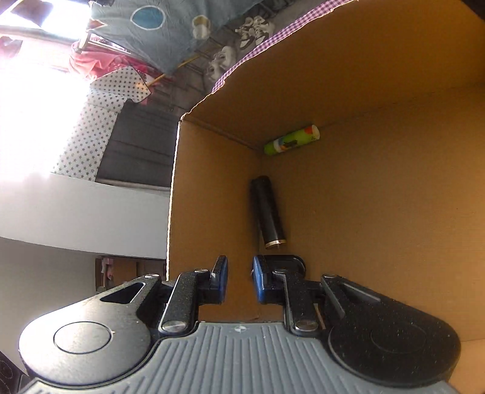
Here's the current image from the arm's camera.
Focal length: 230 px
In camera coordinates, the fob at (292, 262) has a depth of 19.6 cm.
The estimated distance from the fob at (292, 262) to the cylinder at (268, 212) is 5.4 cm.
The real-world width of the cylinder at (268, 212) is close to 2.2 cm.
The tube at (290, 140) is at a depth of 21.5 cm.
